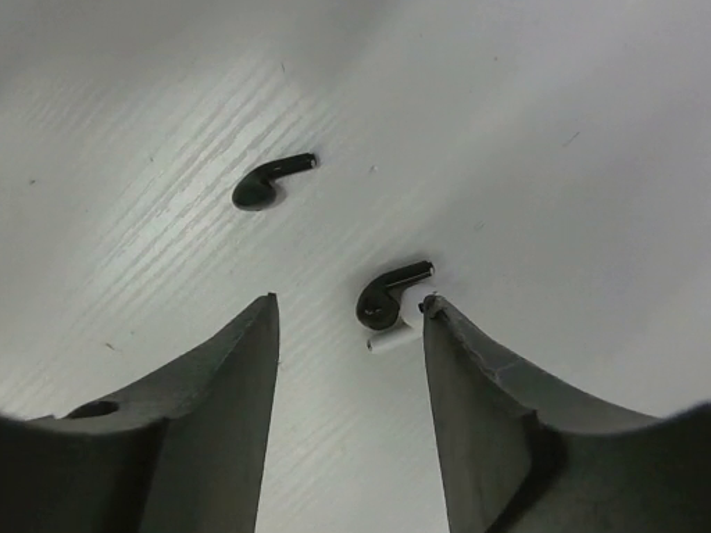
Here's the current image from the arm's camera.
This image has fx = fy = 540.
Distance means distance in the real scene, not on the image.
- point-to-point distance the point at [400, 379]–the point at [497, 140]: 94 mm
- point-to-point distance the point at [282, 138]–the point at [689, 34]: 145 mm
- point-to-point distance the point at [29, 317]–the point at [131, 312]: 41 mm
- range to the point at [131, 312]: 207 mm
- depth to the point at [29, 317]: 209 mm
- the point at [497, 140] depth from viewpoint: 189 mm
